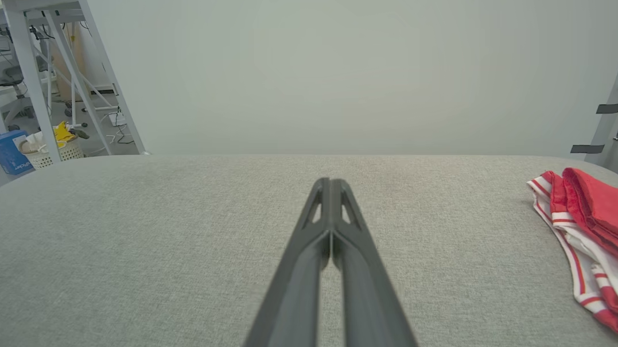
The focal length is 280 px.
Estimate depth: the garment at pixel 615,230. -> 8.5 in
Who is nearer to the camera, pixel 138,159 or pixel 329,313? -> pixel 329,313
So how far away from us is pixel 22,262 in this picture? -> 12.5 in
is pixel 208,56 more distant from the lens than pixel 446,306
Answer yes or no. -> yes
